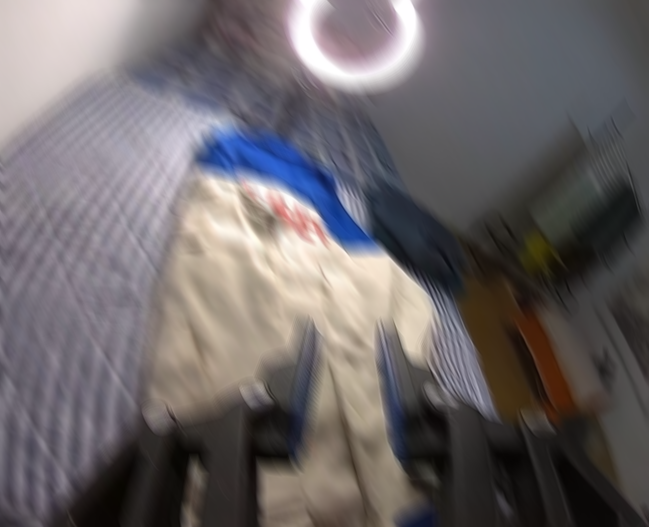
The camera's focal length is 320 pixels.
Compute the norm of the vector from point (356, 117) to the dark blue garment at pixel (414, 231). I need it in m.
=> roughly 1.03 m
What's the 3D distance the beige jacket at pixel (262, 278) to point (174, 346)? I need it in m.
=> 0.16 m or so.
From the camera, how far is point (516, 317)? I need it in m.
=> Somewhere near 1.78 m.
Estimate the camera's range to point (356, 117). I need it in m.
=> 1.52 m.
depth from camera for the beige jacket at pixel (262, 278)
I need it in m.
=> 0.42 m.
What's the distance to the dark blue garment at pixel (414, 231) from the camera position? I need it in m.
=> 0.74 m, roughly.
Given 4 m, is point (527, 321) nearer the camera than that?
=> Yes.
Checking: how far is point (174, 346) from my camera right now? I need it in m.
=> It's about 0.30 m away.
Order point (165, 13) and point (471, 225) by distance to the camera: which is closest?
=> Should be point (165, 13).
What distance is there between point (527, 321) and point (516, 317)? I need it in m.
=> ~0.10 m
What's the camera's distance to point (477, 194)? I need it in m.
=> It's roughly 2.25 m from the lens.
